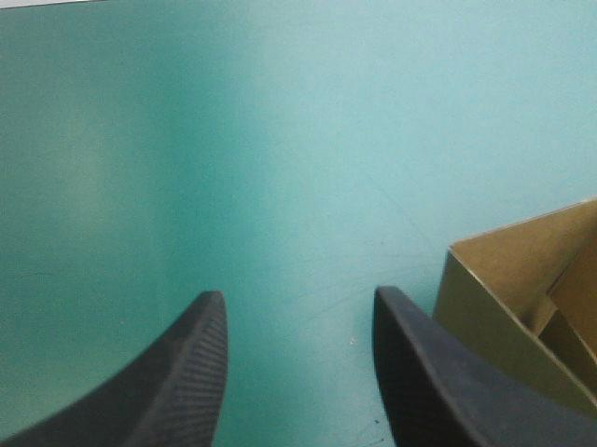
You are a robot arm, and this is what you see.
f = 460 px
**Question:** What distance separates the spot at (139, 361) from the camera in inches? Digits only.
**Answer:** 3.3

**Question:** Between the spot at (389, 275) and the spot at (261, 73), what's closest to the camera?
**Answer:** spot at (389, 275)

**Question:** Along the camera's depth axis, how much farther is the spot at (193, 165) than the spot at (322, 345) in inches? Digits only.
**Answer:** 2.4

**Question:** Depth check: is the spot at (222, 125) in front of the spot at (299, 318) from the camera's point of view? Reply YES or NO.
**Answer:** NO

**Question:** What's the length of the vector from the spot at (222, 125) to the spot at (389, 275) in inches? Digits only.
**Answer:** 8.5

